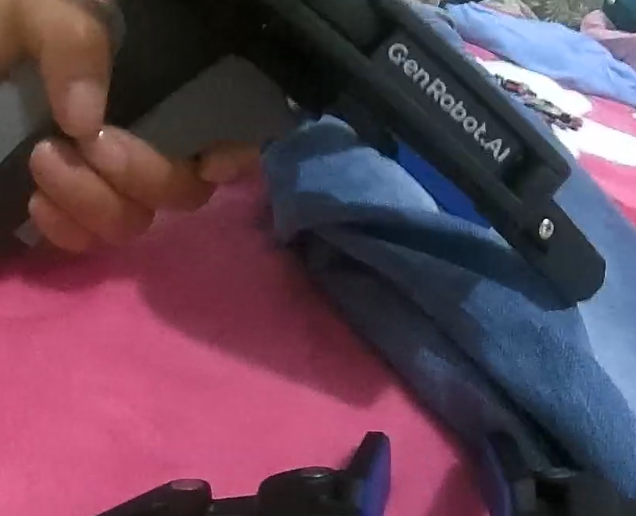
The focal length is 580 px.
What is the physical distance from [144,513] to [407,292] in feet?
0.410

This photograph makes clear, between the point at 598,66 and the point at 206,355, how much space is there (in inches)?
22.44

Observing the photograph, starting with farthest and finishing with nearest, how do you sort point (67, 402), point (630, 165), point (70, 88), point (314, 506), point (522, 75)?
1. point (522, 75)
2. point (630, 165)
3. point (67, 402)
4. point (70, 88)
5. point (314, 506)

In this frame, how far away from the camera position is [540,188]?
144mm

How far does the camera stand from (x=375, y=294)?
0.663ft

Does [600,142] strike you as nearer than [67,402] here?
No

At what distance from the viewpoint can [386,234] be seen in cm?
19.5

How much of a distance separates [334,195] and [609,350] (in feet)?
0.443

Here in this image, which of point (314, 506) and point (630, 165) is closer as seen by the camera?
point (314, 506)

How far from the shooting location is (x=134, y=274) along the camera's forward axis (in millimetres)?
210

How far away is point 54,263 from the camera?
20.5cm

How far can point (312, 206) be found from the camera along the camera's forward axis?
0.682 ft

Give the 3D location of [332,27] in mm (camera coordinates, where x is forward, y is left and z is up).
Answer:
(131, -2, 54)

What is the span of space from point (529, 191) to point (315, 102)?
0.198 ft

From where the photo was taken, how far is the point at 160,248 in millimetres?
225

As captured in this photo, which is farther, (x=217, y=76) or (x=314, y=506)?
(x=217, y=76)

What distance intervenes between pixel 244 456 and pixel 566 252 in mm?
110

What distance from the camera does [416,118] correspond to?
5.23 inches

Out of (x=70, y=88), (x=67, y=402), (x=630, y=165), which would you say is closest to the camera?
(x=70, y=88)

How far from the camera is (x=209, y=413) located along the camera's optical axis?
6.68 inches

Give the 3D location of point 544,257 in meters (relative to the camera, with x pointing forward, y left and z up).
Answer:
(0.157, -0.063, 0.001)

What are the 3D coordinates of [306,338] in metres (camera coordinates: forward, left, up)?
(0.203, 0.004, -0.028)

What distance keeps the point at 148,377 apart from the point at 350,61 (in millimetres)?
110
